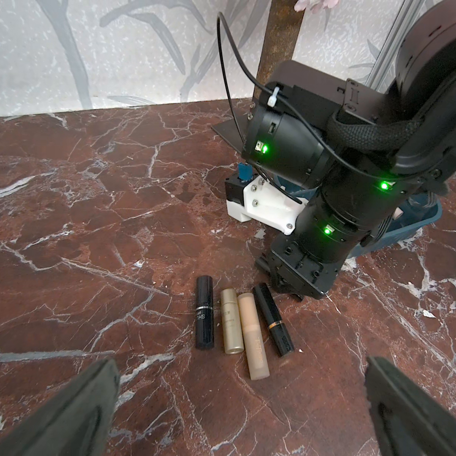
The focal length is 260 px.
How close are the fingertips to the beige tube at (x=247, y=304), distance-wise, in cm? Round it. 20
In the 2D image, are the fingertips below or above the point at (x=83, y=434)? above
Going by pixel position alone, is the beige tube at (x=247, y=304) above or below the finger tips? above
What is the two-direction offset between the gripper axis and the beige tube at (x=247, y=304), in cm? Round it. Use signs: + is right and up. (1, -12)
